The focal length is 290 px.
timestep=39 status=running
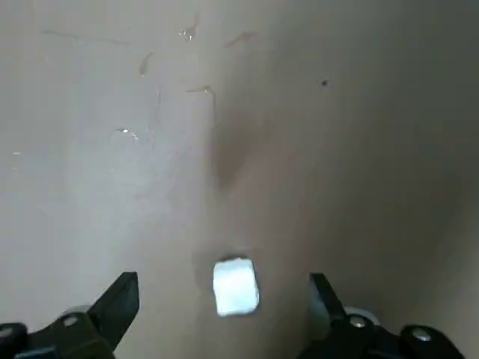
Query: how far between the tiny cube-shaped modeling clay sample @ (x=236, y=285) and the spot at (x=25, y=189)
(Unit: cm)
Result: 19.1 cm
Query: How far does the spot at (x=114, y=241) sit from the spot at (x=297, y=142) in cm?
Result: 17.3 cm
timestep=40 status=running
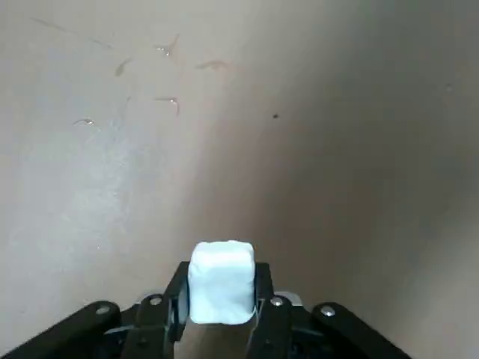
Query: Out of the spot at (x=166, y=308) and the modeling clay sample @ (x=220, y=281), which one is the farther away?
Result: The modeling clay sample @ (x=220, y=281)
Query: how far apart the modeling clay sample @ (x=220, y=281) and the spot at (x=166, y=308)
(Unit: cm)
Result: 3.6 cm
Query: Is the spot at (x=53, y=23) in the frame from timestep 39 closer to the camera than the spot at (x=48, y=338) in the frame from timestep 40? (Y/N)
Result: N
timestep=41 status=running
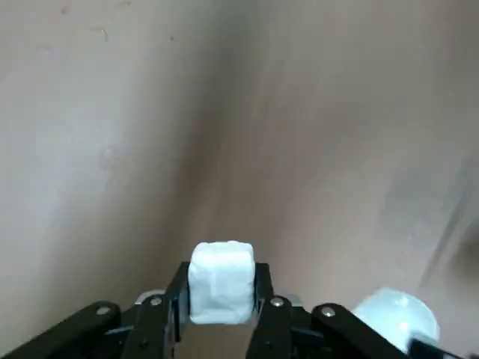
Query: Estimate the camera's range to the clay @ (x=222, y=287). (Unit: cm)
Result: 13.6 cm
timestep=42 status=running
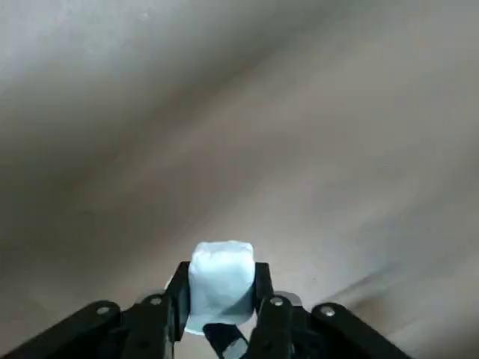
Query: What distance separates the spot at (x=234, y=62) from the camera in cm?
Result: 33.9 cm
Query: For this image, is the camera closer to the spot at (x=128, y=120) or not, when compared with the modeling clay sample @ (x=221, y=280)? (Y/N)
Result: N
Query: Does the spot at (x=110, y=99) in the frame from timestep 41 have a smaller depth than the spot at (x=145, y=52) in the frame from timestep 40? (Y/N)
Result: N
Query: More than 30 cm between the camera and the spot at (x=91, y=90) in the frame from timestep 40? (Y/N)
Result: N
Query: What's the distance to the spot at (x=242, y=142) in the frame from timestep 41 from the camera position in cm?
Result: 36.6 cm
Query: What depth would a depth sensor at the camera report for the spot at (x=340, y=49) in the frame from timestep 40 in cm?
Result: 22.6 cm
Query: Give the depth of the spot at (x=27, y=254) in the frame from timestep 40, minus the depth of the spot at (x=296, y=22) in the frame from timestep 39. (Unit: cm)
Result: 4.4 cm
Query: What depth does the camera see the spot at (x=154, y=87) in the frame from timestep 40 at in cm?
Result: 22.6 cm
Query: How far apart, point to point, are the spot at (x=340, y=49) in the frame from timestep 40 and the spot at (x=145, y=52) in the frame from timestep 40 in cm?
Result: 15.2 cm
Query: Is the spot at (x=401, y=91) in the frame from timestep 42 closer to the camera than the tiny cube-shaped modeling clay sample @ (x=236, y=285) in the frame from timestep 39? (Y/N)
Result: N
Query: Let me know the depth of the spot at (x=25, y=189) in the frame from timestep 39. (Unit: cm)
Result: 23.9 cm
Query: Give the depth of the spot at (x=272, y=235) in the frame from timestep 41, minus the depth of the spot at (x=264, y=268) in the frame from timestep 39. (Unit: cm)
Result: 14.3 cm
